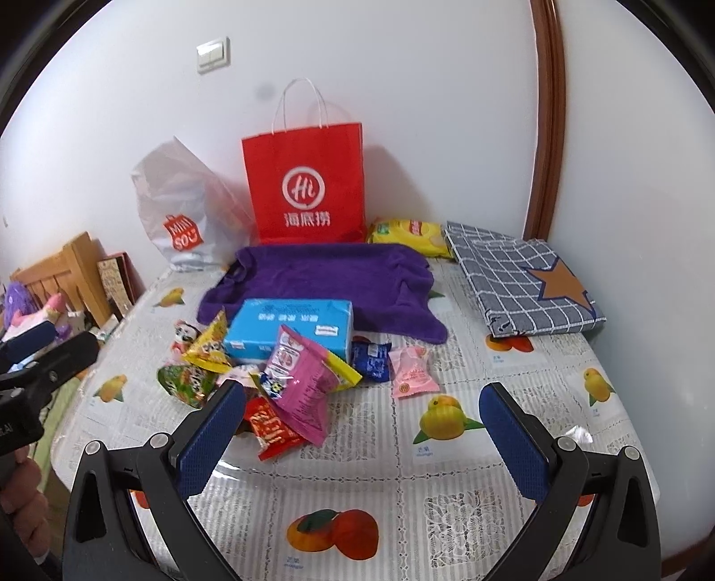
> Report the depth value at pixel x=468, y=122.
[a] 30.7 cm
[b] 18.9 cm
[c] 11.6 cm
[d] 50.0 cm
d
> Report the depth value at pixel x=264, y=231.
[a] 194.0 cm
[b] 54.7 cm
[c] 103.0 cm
b
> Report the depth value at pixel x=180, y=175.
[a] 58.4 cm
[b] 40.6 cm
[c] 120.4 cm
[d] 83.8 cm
b
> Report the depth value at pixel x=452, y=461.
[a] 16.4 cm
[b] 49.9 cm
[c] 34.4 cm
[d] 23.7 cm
d
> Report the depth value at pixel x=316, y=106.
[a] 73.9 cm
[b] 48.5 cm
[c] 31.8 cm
b
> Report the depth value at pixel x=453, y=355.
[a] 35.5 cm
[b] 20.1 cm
a
